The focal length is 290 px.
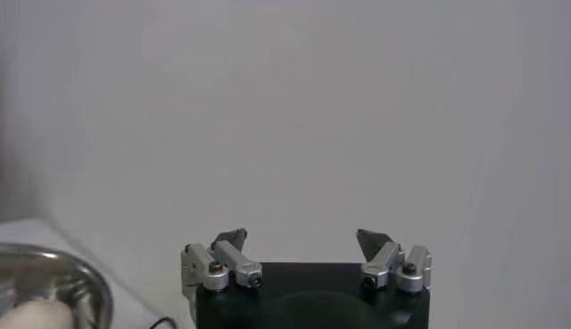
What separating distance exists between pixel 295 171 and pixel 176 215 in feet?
0.935

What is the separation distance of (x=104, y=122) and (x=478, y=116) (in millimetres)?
730

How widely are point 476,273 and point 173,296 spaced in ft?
1.760

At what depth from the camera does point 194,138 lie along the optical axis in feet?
1.776

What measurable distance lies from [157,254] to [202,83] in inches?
14.26

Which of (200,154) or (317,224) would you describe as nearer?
(317,224)

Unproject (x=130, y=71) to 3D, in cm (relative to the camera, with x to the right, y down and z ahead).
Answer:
(-33.9, -20.2, 62.2)

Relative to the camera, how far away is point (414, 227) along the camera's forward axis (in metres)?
0.359

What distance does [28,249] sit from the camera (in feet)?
1.263

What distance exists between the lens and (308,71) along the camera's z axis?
0.425m

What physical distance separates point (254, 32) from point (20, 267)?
464 mm

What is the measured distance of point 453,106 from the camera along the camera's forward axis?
340mm

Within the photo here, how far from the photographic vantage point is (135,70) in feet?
2.019

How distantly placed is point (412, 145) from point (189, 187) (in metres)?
0.398

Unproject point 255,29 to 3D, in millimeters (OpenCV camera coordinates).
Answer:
(-53, -219, 468)

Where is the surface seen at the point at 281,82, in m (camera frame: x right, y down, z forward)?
(-0.011, -0.127, 0.448)

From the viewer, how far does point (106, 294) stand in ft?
1.135

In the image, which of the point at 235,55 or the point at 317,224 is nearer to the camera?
the point at 317,224

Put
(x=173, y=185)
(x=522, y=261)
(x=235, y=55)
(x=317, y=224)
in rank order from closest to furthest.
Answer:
(x=522, y=261) < (x=317, y=224) < (x=235, y=55) < (x=173, y=185)

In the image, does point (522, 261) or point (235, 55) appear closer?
point (522, 261)

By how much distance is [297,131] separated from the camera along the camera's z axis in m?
0.437

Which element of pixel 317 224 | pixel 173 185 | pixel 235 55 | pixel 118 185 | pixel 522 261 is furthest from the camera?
pixel 118 185

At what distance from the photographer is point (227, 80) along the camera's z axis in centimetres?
50.0
